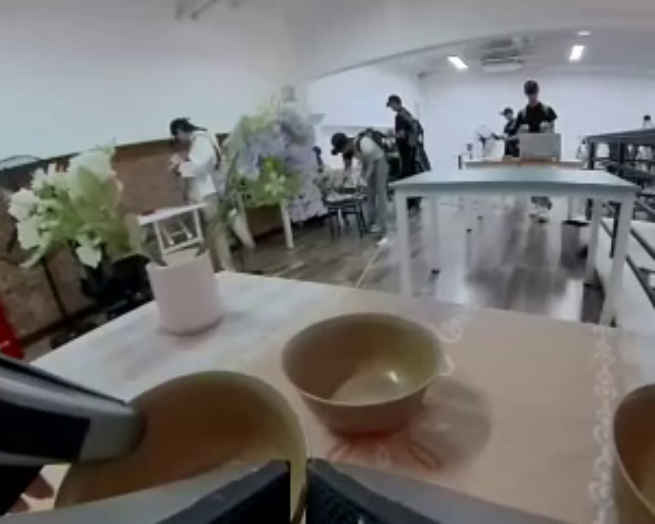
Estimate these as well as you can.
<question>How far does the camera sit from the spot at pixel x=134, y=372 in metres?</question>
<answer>0.30</answer>
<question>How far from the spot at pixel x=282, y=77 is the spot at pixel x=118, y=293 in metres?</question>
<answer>3.21</answer>
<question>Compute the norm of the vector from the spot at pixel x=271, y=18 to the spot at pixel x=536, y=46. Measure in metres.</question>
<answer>3.55</answer>
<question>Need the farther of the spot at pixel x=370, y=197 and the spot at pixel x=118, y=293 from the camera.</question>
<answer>spot at pixel x=370, y=197</answer>
